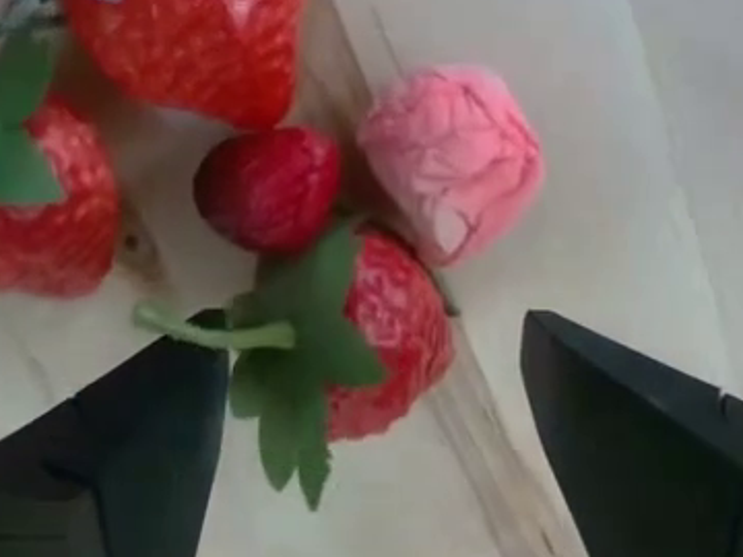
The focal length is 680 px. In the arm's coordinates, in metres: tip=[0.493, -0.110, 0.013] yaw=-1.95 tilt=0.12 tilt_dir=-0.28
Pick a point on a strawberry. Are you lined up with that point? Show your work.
Strawberry: pixel (364, 331)
Spot straight below the gripper: (397, 340)
Gap right in the image ≈ -0.006 m
Gap up in the image ≈ 0.007 m
Image right, in the arm's axes = (cos(yaw), sin(yaw)) = (cos(-1.95), sin(-1.95)) = (-0.370, -0.929)
Image up, in the arm's axes = (-sin(yaw), cos(yaw)) = (0.929, -0.370)
Move = gap right × image right + gap up × image up = -0.006 × (-0.370, -0.929) + 0.007 × (0.929, -0.370) = (0.009, 0.003) m
New position = tip + move = (0.493, -0.110) + (0.009, 0.003) = (0.502, -0.107) m
Length of the move = √(0.009² + 0.003²) = 0.009 m
Lined up (within 0.02 m)? 0.009 < 0.02, so yes
